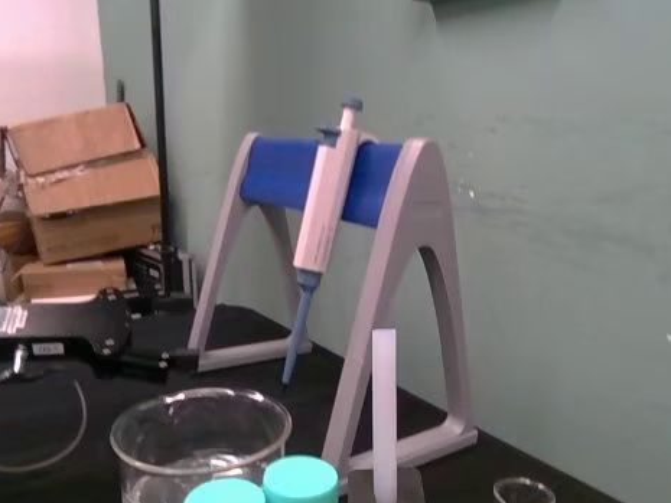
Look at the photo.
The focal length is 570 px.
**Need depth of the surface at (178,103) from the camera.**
I'd say 180.2 cm.

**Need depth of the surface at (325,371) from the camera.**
I'd say 67.6 cm.

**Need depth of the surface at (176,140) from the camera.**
I'd say 184.9 cm.

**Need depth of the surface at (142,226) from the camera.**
I'd say 190.1 cm.

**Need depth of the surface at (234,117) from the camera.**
I'd say 150.3 cm.

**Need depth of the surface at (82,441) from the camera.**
I'd say 50.5 cm.

